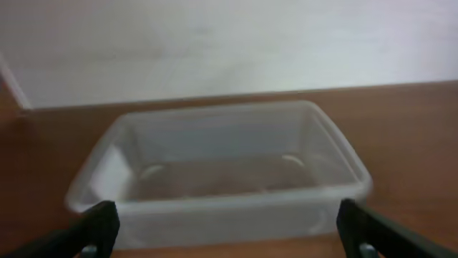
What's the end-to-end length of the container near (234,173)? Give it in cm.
32.6 cm.

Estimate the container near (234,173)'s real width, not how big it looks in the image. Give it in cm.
19.6 cm.

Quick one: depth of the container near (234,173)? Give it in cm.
39.2 cm.

